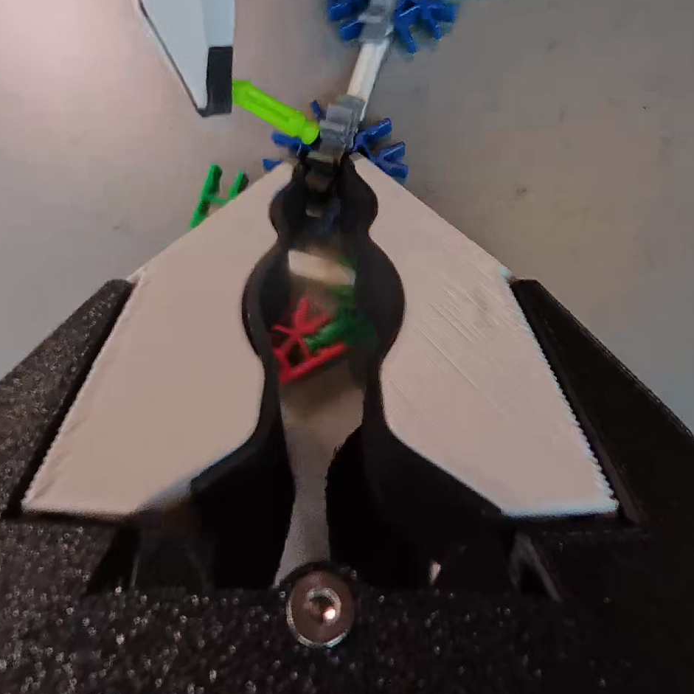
Camera distance of the surface at column 55, row 494?
A. 33 mm
B. 48 mm
C. 69 mm
=> C
What distance separates the surface at column 459, row 304 from the camera?
A. 45 mm
B. 94 mm
=> B
The surface at column 28, row 330 or the surface at column 200, row 276: which one is farther away from the camera?
A. the surface at column 200, row 276
B. the surface at column 28, row 330
=> B
Depth to the surface at column 60, row 549, please.
A. 286 mm
B. 65 mm
C. 136 mm
=> B
For this image, determine the depth of the surface at column 282, row 533.
A. 92 mm
B. 56 mm
C. 152 mm
D. 251 mm
=> C
